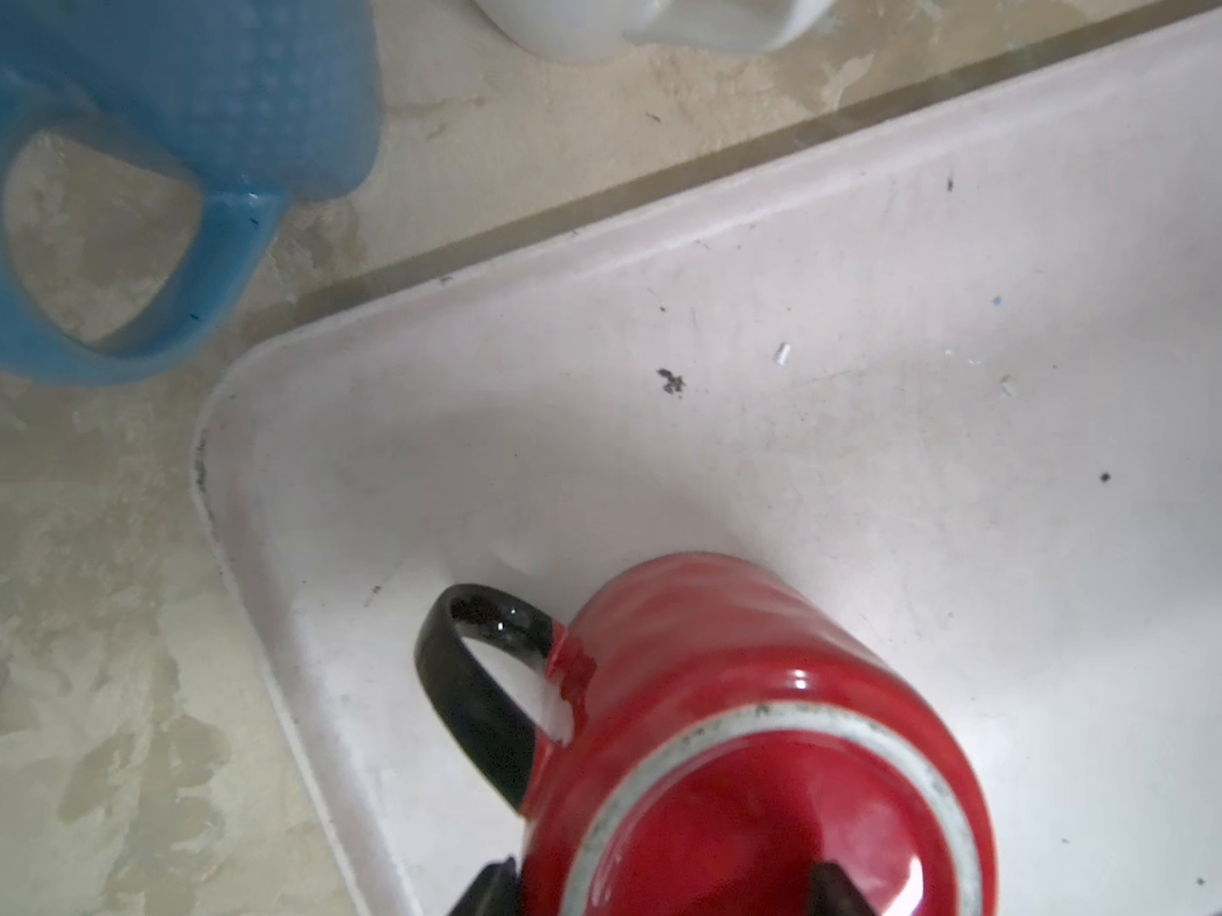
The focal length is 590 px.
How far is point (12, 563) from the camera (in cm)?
15.3
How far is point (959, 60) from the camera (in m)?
0.15
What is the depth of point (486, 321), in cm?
15.1
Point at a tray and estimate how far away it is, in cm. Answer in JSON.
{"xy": [1119, 448], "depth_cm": 17.1}
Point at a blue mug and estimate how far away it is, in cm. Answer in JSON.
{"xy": [224, 92], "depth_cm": 9.5}
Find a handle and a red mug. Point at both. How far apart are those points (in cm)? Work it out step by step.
Handle: at (474, 688), depth ≈ 10.9 cm
Red mug: at (747, 756), depth ≈ 8.7 cm
Offset across the image ≈ 4.8 cm
Depth offset = 10.9 - 8.7 = 2.2 cm
Distance = sqrt(offset across the image^2 + depth offset^2) = sqrt(4.8^2 + 2.2^2) = 5.3 cm
